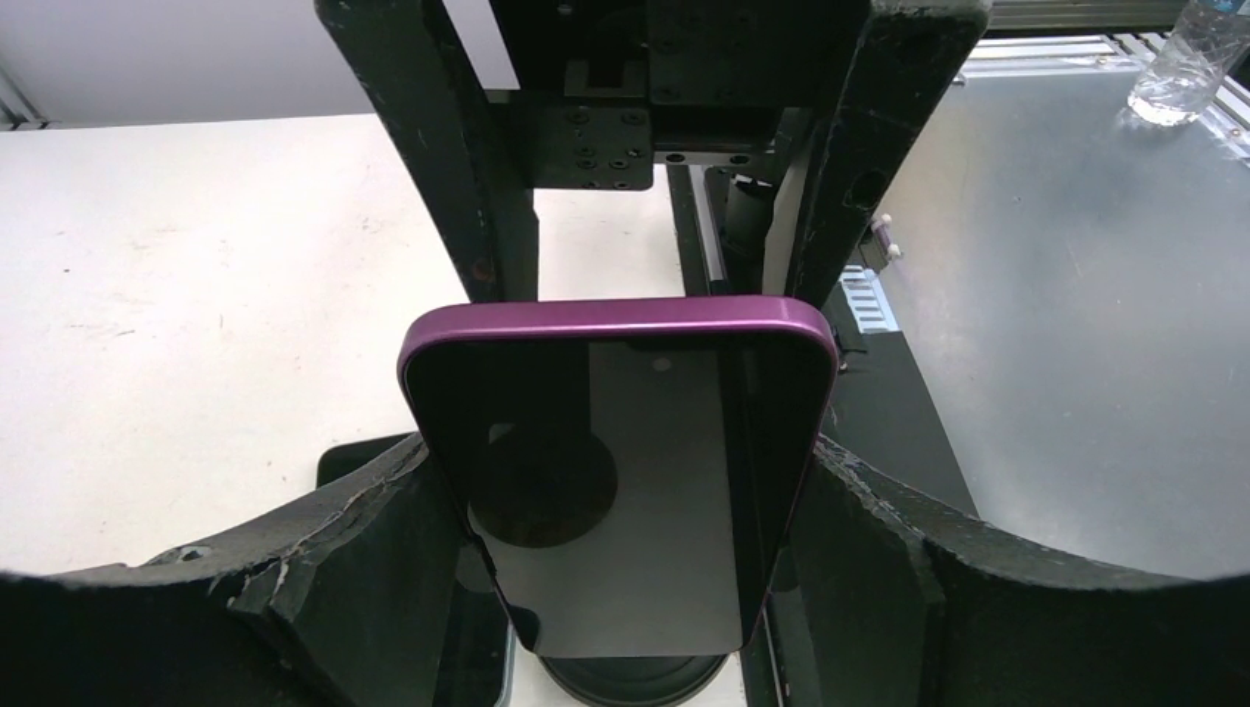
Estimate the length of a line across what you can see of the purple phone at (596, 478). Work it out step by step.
True size ≈ 6.8 cm
Opposite edges: (449, 483), (802, 473)
Apparent size = sqrt((802 - 449)^2 + (483 - 473)^2) = 353 px
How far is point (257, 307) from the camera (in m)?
0.48
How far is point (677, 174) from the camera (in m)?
0.58
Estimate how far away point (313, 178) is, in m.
0.58
